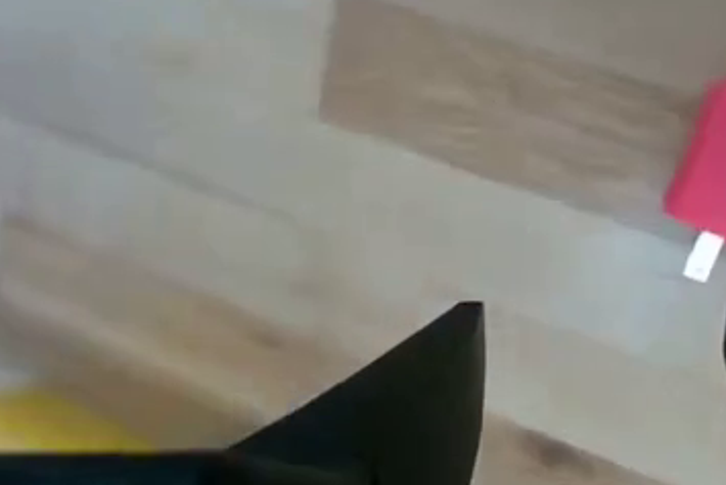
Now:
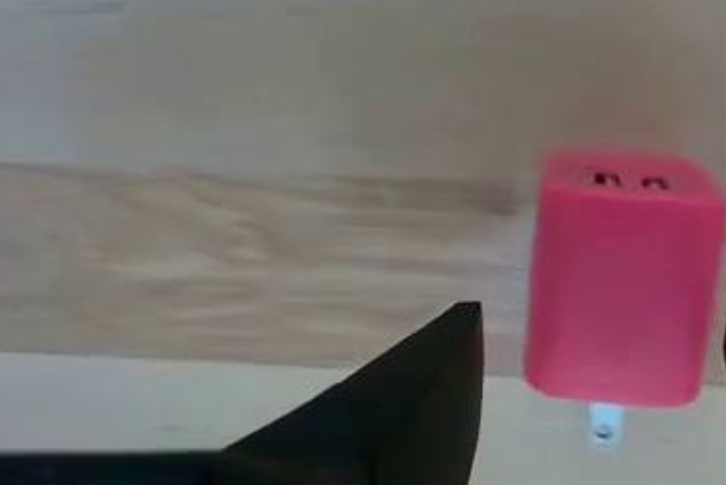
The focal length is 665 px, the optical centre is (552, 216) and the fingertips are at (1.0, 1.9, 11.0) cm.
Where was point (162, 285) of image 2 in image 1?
[437, 104]
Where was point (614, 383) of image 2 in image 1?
[720, 226]
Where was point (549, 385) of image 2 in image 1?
[677, 213]
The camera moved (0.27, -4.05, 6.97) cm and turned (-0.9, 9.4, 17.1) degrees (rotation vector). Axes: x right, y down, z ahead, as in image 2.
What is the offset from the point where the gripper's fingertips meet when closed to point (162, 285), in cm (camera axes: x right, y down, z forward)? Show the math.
Match in image 1: (437, 104)
Lens distortion: small
Corrected for the turn = (437, 104) rotated by (0.9, -9.4, -17.1) degrees = (290, 145)
Parallax in y = 145 - 285 = -140 px
Pixels from centre = 145 - 216 = -71 px
Depth = (focal length * move down - pixels from centre * move ahead) / parallax = (665 * (-4.05) - (-71) * 6.97) / (-140) = (-2693.25 - (-494.87)) / (-140) = -2198.38 / (-140) = 15.7 cm
Right of the camera = (x - centre x) * depth / focal length = (162 - 552) * 15.7 / 665 = -9.2 cm
Down from the camera = (y - centre y) * depth / focal length = (285 - 216) * 15.7 / 665 = 1.6 cm
Offset = (right, down, depth) - fingertips = (-9.2, 1.6, 15.7) - (1.0, 1.9, 11.0) = (-10.2, -0.3, 4.7) cm
If I closed now, would that point be between the fingertips? no
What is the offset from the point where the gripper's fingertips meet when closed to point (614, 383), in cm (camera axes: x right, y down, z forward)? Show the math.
Match in image 1: (720, 226)
Lens distortion: small
Corrected for the turn = (720, 226) rotated by (0.9, -9.4, -17.1) degrees = (603, 183)
Parallax in y = 183 - 383 = -200 px
Pixels from centre = 183 - 216 = -33 px
Depth = (focal length * move down - pixels from centre * move ahead) / parallax = (665 * (-4.05) - (-33) * 6.97) / (-200) = (-2693.25 - (-230.01)) / (-200) = -2463.24 / (-200) = 12.3 cm
Right of the camera = (x - centre x) * depth / focal length = (614 - 552) * 12.3 / 665 = 1.1 cm
Down from the camera = (y - centre y) * depth / focal length = (383 - 216) * 12.3 / 665 = 3.1 cm
Offset = (right, down, depth) - fingertips = (1.1, 3.1, 12.3) - (1.0, 1.9, 11.0) = (0.1, 1.2, 1.3) cm
If I closed now, would that point be between the fingertips? maybe
